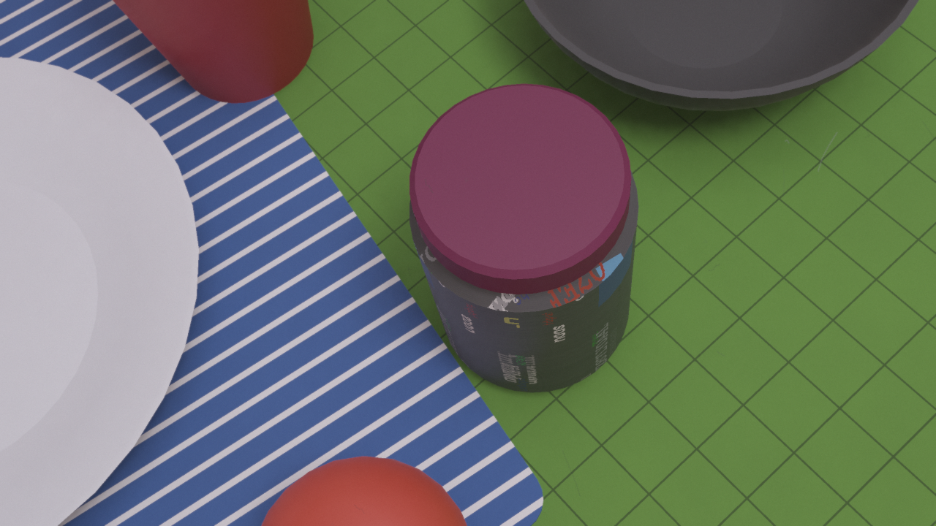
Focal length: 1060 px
Figure out the depth difference between the point at (x=21, y=75) and the closer point at (x=420, y=172)
Measure in centimeters.
13.3 cm

Find the distance between the jar @ (x=526, y=234) and the point at (x=420, y=172). Measure in centimeters.
3.7 cm

Which is nearer to us in this shot, the point at (x=342, y=449) or the jar @ (x=526, y=234)?
the jar @ (x=526, y=234)

Need depth of the point at (x=148, y=4) from the camera. Measure in centimeters.
37.6 cm

